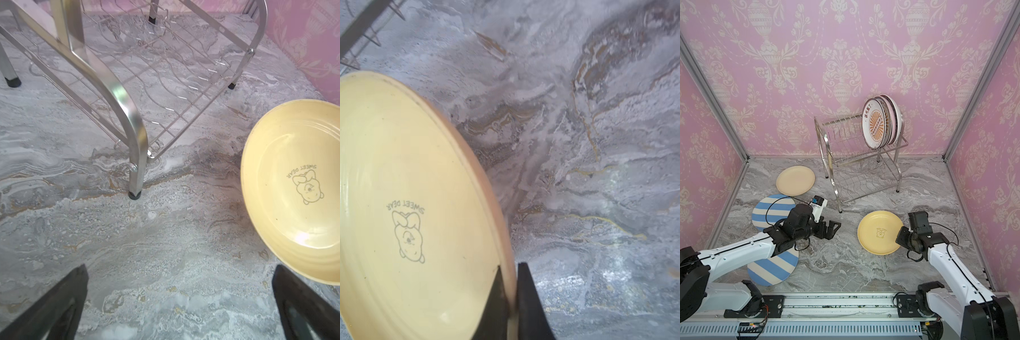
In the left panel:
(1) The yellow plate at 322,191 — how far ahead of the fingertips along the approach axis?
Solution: ~0.14 m
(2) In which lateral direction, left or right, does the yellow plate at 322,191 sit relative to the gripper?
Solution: Right
